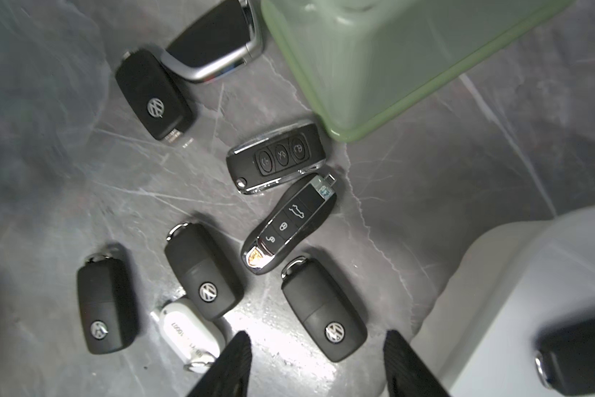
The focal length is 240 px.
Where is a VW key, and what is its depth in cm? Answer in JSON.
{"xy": [324, 314], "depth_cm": 16.2}
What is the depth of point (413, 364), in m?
0.074
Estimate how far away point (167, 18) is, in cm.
19.5
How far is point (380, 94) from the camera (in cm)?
13.5
